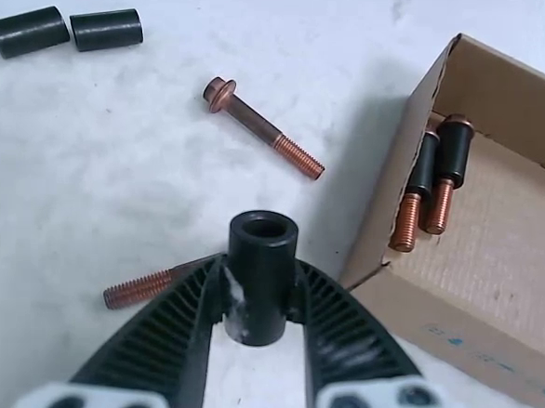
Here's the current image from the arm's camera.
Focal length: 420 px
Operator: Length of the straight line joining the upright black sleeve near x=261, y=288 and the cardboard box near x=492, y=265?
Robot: Measured in 3D, the distance from the upright black sleeve near x=261, y=288 to the cardboard box near x=492, y=265 is 16 centimeters.
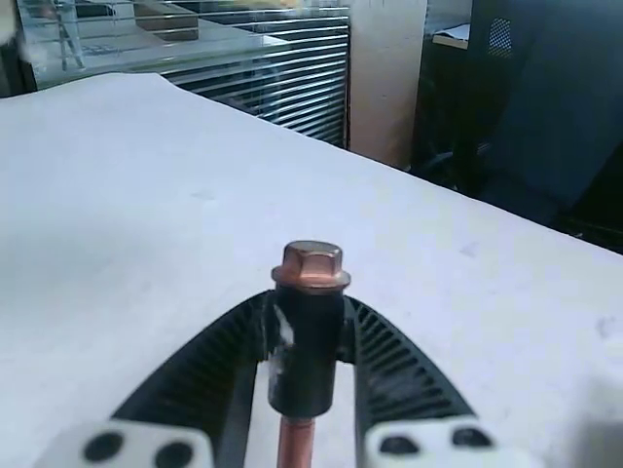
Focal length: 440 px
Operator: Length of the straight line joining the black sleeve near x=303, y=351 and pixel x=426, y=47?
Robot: Measured in 3D, the distance from the black sleeve near x=303, y=351 to pixel x=426, y=47 is 153 centimeters.
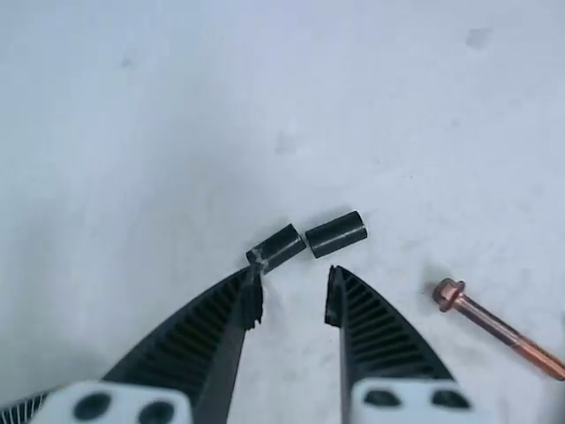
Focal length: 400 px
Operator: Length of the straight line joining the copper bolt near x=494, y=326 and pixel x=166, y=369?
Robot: Measured in 3D, the distance from the copper bolt near x=494, y=326 to pixel x=166, y=369 is 18 centimeters.
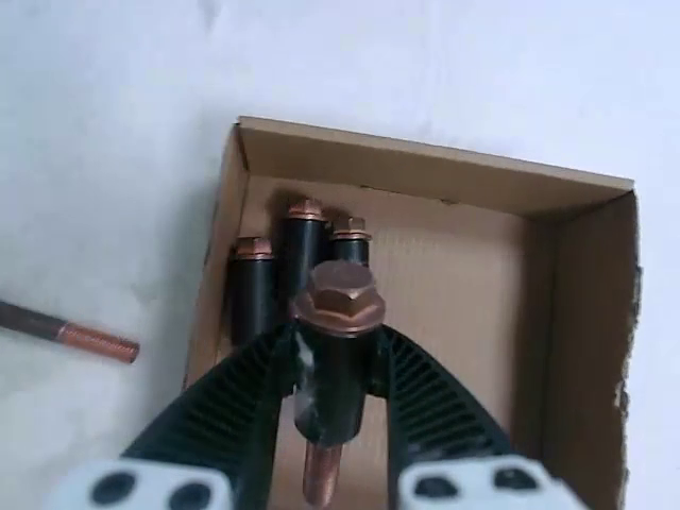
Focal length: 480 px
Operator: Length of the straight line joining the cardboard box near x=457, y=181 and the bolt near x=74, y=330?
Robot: Measured in 3D, the distance from the cardboard box near x=457, y=181 to the bolt near x=74, y=330 is 17 centimeters.
